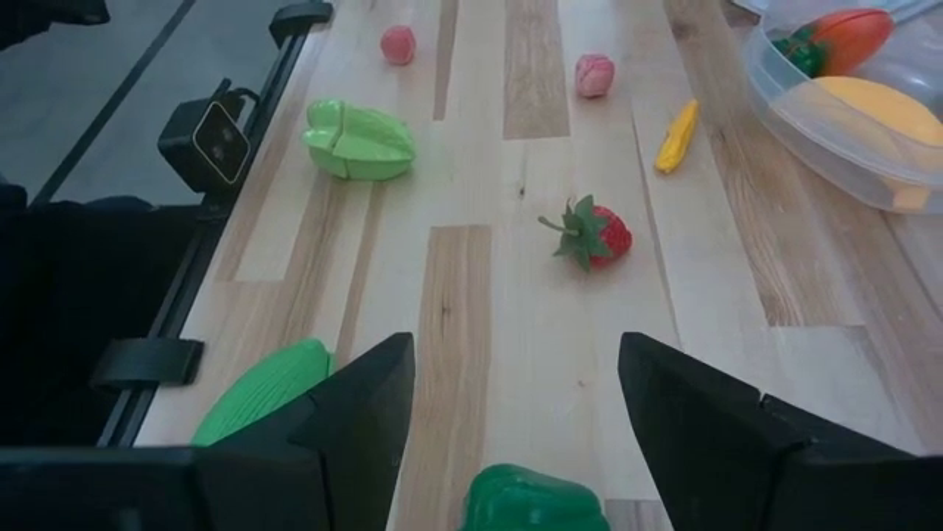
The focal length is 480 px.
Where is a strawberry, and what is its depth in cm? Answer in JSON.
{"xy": [597, 236], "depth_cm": 24.4}
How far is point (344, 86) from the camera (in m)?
0.390
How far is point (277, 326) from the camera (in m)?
0.269
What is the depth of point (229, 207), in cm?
32.2
